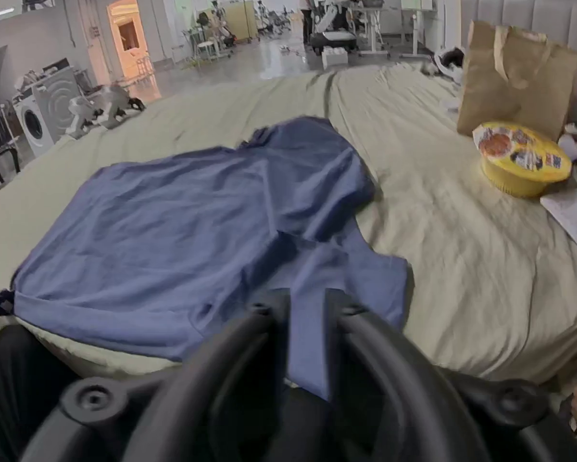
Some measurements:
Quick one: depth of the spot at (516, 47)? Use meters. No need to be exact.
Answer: 0.27 m.
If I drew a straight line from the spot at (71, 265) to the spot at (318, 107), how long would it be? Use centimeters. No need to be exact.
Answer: 67 cm.
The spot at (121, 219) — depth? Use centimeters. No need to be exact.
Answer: 43 cm.
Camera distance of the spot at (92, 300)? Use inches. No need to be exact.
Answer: 12 in.
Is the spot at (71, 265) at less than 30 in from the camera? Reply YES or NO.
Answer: YES.
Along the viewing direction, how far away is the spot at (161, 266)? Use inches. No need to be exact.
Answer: 14 in.
